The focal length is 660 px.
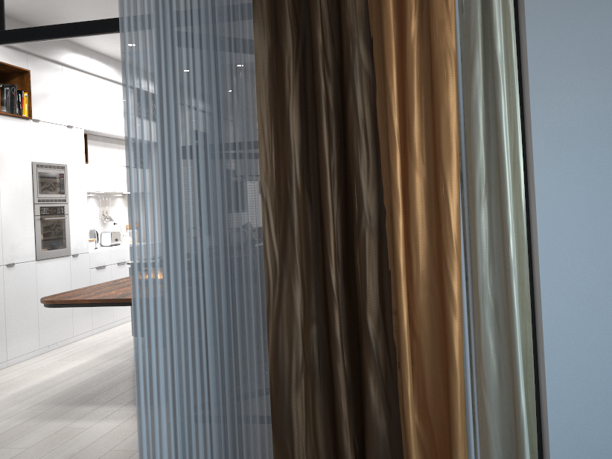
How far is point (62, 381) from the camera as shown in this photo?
5735 mm

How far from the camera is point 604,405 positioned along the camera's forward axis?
2.05 metres

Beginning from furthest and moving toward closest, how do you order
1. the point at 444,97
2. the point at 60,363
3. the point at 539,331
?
the point at 60,363 > the point at 539,331 > the point at 444,97

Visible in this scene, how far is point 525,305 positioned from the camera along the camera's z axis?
79.7 inches

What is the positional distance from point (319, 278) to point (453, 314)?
0.43m

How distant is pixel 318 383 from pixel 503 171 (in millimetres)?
874

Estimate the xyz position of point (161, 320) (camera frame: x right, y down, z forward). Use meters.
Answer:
(-0.50, 0.31, 2.33)

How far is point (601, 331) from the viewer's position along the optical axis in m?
2.04

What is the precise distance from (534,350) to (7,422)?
3.81m

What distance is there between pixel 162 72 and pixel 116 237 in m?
7.17

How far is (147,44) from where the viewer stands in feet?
7.52

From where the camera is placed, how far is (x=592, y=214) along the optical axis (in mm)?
2032

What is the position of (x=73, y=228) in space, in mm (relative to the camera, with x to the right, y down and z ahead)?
(-2593, -18, 7498)

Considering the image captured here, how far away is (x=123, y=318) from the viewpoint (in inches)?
336

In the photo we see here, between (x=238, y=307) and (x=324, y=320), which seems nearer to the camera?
(x=324, y=320)

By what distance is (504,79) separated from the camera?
6.62ft

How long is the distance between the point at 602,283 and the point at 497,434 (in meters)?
0.57

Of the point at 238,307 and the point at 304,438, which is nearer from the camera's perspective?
the point at 304,438

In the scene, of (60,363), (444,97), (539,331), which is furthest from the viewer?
(60,363)

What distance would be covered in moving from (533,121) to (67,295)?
3.99m

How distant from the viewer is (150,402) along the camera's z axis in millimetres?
2348

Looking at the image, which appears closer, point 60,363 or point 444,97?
point 444,97

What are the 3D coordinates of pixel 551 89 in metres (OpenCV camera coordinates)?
(0.78, -0.44, 2.04)
